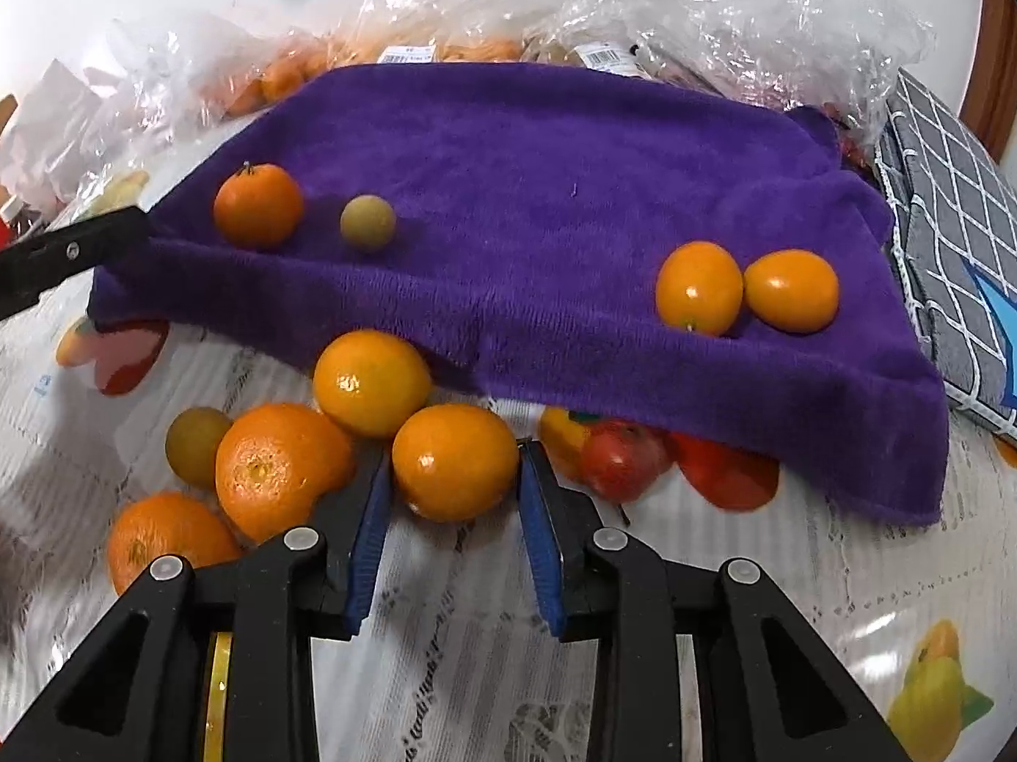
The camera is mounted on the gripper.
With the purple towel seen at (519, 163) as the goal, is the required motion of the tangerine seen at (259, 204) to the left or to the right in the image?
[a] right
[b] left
a
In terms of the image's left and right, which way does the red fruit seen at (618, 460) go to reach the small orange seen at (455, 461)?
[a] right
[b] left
b
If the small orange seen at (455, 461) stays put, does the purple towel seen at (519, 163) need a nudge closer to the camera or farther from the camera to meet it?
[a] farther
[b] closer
b
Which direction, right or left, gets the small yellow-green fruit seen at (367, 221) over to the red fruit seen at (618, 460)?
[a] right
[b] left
a
